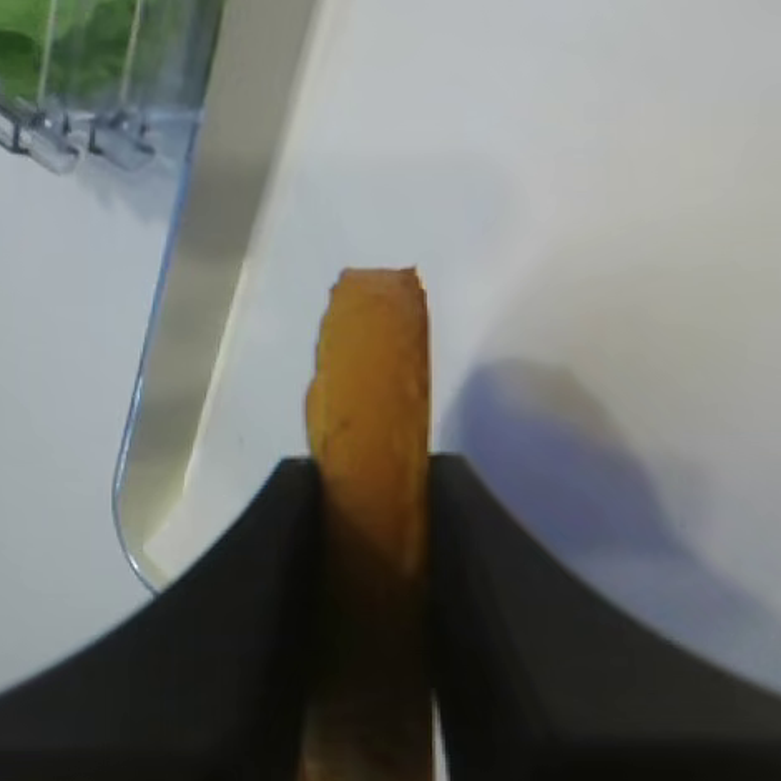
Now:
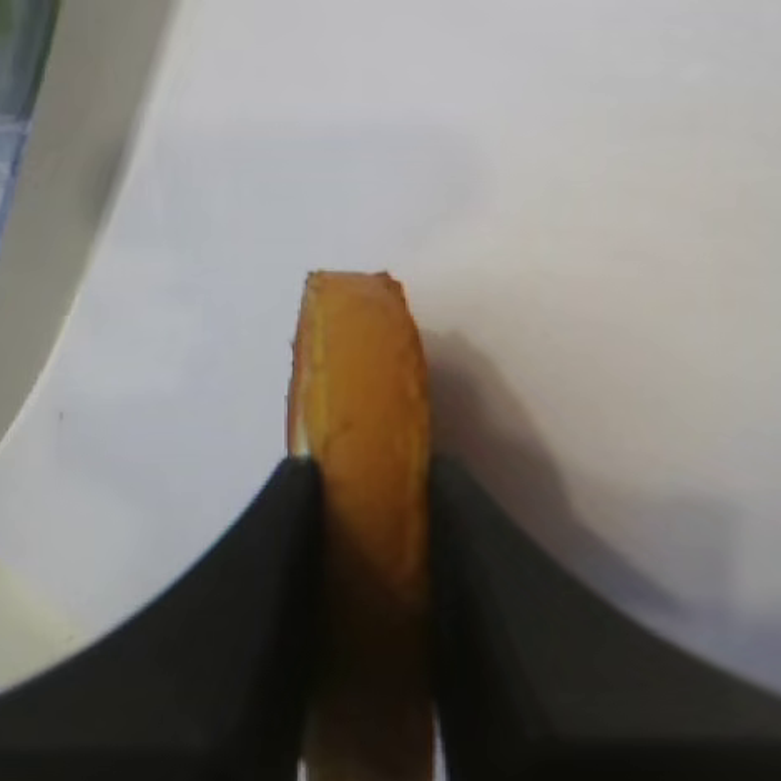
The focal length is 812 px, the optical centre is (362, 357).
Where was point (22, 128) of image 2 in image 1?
[195, 116]
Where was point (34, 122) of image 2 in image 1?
[205, 111]
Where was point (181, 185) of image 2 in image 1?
[336, 151]
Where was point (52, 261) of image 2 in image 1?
[221, 237]
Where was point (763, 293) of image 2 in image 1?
out of view
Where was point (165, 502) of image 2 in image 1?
hidden
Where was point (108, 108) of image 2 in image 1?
[265, 90]
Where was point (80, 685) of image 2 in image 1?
on the gripper
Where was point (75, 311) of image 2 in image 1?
[241, 282]
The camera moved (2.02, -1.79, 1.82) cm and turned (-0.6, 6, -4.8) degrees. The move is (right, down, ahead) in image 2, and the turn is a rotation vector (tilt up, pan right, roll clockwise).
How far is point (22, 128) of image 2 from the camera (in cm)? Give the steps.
Match in image 1: (195, 116)
Lens distortion: small
With the camera's turn undone = (195, 116) rotated by (0.6, -6, 4.8) degrees = (126, 83)
Shift in x = 126 - 22 = 104 px
Pixels from centre = 126 - 362 = -236 px
Depth = (focal length · move right - pixels from centre · move ahead) / shift = (812 · 2.02 - (-236) · 1.82) / 104 = (1640.24 - (-429.52)) / 104 = 2069.76 / 104 = 19.9 cm
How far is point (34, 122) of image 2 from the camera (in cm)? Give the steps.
Match in image 1: (205, 111)
Lens distortion: small
With the camera's turn undone = (205, 111) rotated by (0.6, -6, 4.8) degrees = (136, 79)
Shift in x = 136 - 34 = 102 px
Pixels from centre = 136 - 362 = -226 px
Depth = (focal length · move right - pixels from centre · move ahead) / shift = (812 · 2.02 - (-226) · 1.82) / 102 = (1640.24 - (-411.32)) / 102 = 2051.56 / 102 = 20.1 cm
